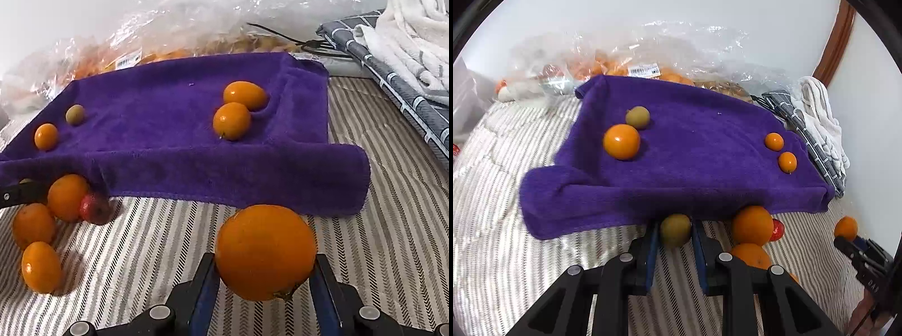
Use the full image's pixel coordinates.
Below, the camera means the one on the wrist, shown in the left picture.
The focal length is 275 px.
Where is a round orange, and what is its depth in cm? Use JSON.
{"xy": [266, 252], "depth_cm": 9.5}
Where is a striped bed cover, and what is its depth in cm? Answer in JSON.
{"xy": [437, 266], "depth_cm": 13.9}
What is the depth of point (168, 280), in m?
0.15
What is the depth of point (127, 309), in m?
0.13
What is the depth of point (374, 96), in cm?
30.1
